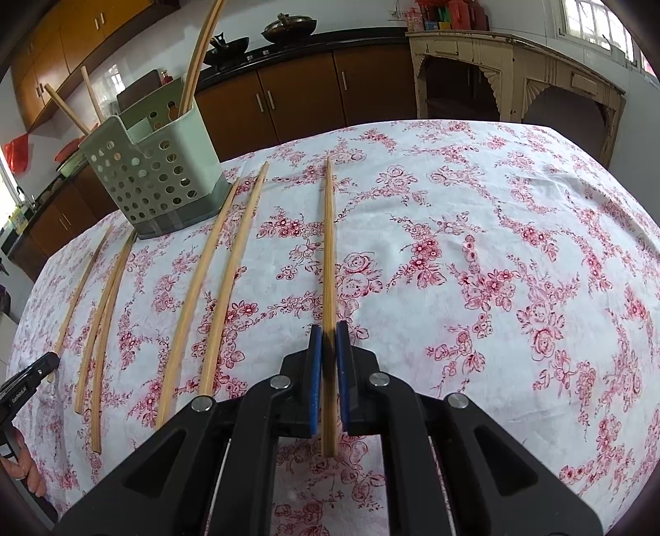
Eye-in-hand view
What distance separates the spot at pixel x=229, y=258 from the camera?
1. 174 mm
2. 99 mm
1.
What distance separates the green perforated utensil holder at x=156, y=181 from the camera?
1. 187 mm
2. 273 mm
1.
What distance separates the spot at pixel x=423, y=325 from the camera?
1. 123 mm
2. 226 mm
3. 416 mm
1.
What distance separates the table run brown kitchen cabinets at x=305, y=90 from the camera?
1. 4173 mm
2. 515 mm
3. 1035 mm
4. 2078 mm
3.
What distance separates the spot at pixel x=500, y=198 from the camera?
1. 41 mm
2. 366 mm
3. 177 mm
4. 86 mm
3.
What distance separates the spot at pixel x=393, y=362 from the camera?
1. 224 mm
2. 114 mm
2.
